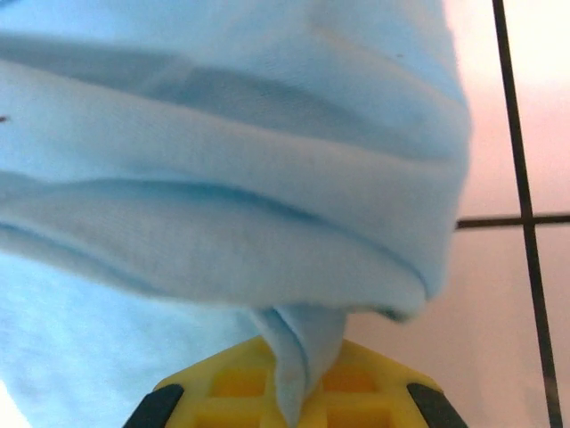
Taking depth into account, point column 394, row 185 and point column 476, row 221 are 0.034 meters apart.
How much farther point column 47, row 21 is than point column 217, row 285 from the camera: 0.033 meters.
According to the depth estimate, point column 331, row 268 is 0.103 meters from the camera.
